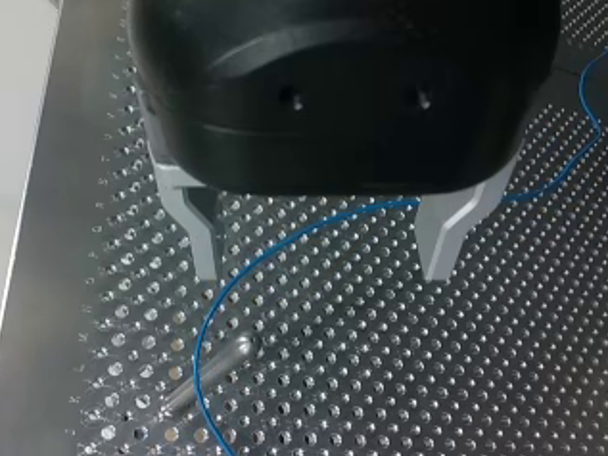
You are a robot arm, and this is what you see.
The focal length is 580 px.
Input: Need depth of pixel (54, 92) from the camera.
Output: Approx. 44.6 cm.
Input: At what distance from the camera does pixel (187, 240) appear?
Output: Approx. 44.0 cm.
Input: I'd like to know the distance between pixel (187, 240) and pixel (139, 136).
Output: Approx. 9.5 cm.
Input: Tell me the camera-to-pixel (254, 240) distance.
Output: Approx. 46.5 cm.
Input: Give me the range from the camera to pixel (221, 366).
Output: Approx. 28.6 cm.
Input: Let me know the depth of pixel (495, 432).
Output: Approx. 48.3 cm.
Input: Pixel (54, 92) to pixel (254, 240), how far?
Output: Approx. 19.1 cm.
